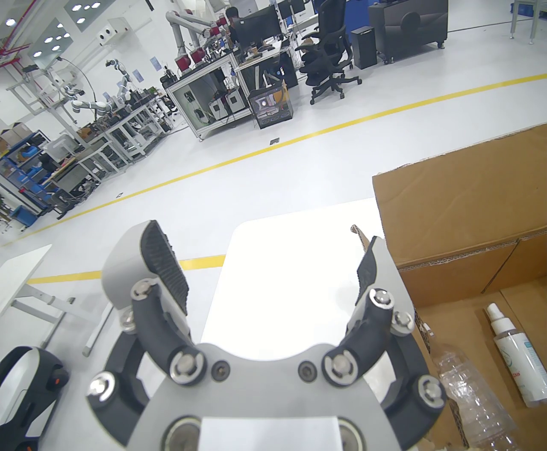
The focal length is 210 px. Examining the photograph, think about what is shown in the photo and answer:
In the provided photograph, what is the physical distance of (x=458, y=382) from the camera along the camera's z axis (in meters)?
0.257

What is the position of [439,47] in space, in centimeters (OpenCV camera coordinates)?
(230.7, -240.7, 243.1)

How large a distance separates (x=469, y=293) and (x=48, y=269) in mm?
3944

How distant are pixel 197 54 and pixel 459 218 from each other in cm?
425.3

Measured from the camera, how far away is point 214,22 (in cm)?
271.9

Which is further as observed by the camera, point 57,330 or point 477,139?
point 57,330

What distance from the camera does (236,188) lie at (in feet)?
6.603

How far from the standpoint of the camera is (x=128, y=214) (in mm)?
2600

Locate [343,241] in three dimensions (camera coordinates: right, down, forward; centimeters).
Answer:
(18.8, 3.3, 49.7)

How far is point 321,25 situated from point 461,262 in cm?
289.0

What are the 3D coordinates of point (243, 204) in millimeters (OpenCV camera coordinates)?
(-197, -199, 1791)

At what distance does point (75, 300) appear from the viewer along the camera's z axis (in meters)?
1.821

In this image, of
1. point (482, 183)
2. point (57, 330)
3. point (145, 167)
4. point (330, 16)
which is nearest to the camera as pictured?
point (482, 183)

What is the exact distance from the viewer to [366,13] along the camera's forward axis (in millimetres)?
2837

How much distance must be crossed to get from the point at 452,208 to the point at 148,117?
574.1 cm

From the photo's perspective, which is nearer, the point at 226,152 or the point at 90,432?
the point at 90,432

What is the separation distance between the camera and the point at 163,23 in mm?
4974

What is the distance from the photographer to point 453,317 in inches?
12.45

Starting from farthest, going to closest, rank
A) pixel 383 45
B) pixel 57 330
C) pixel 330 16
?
pixel 383 45, pixel 330 16, pixel 57 330

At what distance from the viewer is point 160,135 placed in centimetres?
461.1

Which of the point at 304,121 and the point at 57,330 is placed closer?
the point at 57,330

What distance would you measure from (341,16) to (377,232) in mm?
2855

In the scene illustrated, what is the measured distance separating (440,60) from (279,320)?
11.534ft
